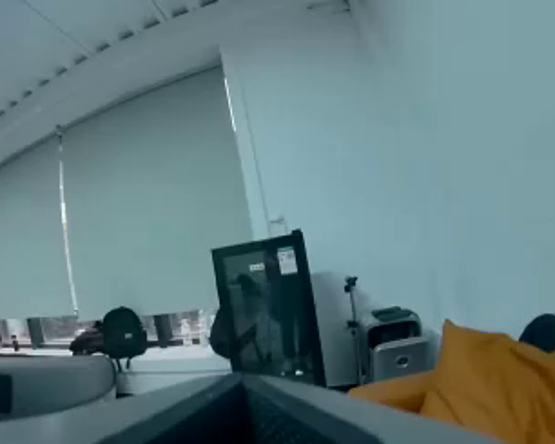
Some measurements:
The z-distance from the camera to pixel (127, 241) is 77 inches.
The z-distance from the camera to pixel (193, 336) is 75 inches.
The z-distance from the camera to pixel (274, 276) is 43 inches.
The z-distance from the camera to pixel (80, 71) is 77 inches.
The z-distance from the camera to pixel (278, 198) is 69 inches.
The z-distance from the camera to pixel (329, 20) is 74 inches.
